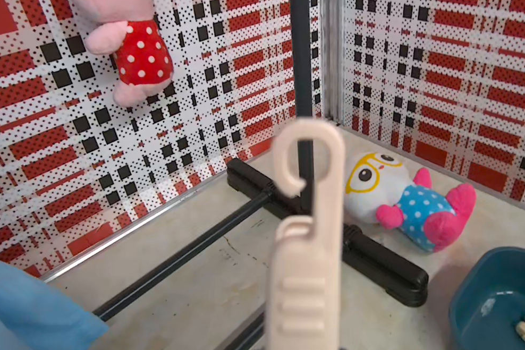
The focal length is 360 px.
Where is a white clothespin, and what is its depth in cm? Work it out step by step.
Position in the image: (303, 298)
Endpoints: (267, 303), (339, 305)
Apparent size = √((339 - 267)² + (305 - 303)²) = 72 px
True size ≈ 1.3 cm
Distance from the camera = focal length × true size / apparent size = 360 × 1.3 / 72 = 6.5 cm
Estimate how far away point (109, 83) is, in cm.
52.6
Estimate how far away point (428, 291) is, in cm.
46.6
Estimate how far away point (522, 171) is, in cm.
62.9
